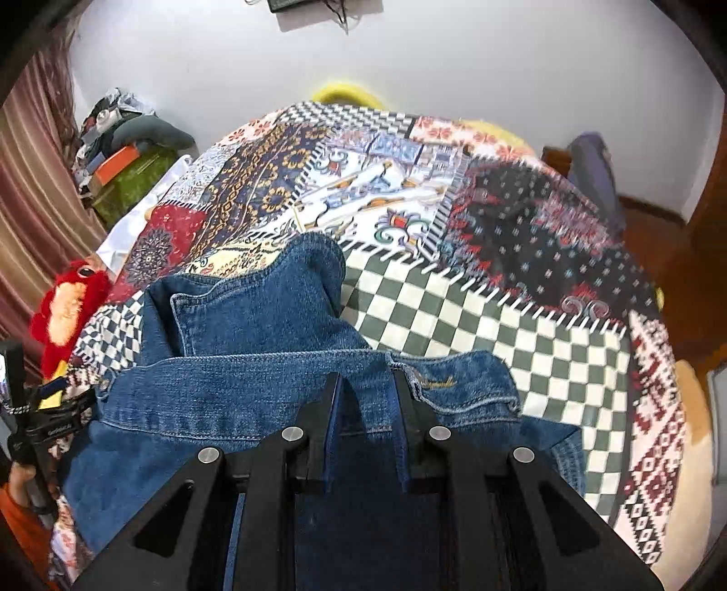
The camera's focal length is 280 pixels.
In this photo, does the spot at x=162, y=212 lie less than 20 centimeters from the point the shot was taken from?
a) Yes
b) No
b) No
Give me the depth of the spot at x=331, y=350.
a) 13.1 centimeters
b) 8.9 centimeters
a) 13.1 centimeters
What depth would a depth sensor at the camera report for the spot at x=185, y=419?
a) 22.0 centimeters
b) 78.4 centimeters
c) 41.5 centimeters
d) 11.7 centimeters
d) 11.7 centimeters
Who is nearer to the camera, the spot at x=519, y=154 or the spot at x=341, y=272?
a) the spot at x=341, y=272
b) the spot at x=519, y=154
a) the spot at x=341, y=272
Does the spot at x=521, y=404 lie beyond 10 centimeters of the camera?
a) No
b) Yes
b) Yes
Depth estimate for the spot at x=188, y=296, please.
a) 52.4 centimeters
b) 30.2 centimeters
c) 90.8 centimeters
d) 17.4 centimeters
d) 17.4 centimeters
How far does the spot at x=331, y=350 sit from the spot at x=162, y=212?
a) 12.0 centimeters
b) 46.5 centimeters
c) 29.6 centimeters
d) 18.9 centimeters
b) 46.5 centimeters
